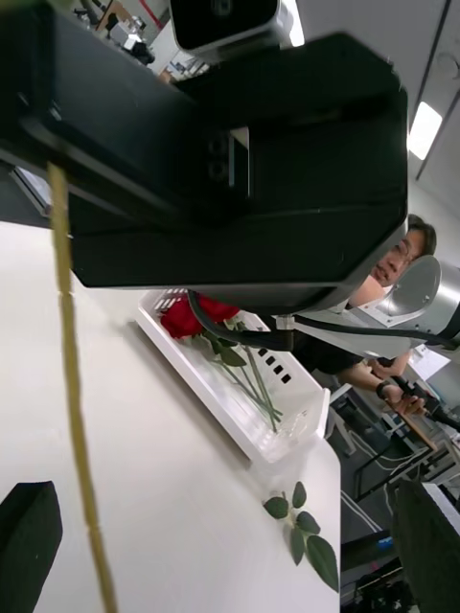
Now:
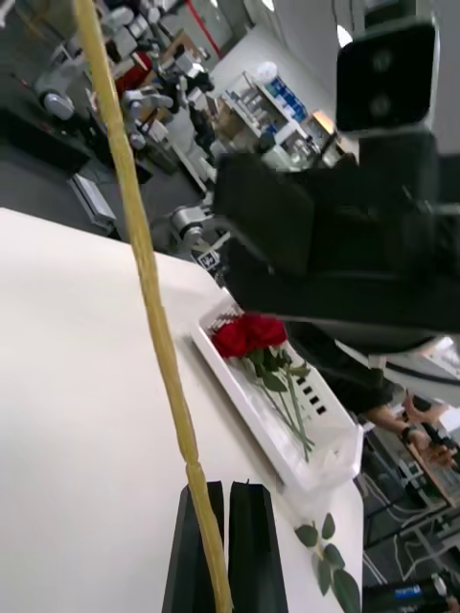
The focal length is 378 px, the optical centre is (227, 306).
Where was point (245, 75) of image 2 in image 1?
hidden
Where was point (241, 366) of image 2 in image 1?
[197, 344]
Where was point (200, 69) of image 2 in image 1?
[137, 39]
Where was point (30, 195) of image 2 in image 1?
out of view
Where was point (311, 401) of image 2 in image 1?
[275, 371]
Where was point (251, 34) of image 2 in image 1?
out of view
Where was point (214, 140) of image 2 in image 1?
hidden
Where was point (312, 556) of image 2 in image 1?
[284, 527]
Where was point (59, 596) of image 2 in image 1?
out of view
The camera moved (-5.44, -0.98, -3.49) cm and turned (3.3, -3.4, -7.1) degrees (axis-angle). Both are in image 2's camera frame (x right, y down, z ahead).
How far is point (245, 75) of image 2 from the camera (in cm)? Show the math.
Match in image 1: hidden, so can't triangulate
Estimated depth ≈ 535.0 cm
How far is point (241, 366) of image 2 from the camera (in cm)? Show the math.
Match in image 1: (197, 344)
Lens distortion: small
With the camera's turn undone = (197, 344) rotated by (-3.3, 3.4, 7.1) degrees = (213, 363)
Shift in x = 213 - 241 = -28 px
Pixels from centre = 213 - 227 = -14 px
Depth = (focal length * move right - pixels from centre * move ahead) / shift = (378 * (-5.44) - (-14) * (-3.49)) / (-28) = (-2056.32 - 48.86) / (-28) = -2105.18 / (-28) = 75.2 cm
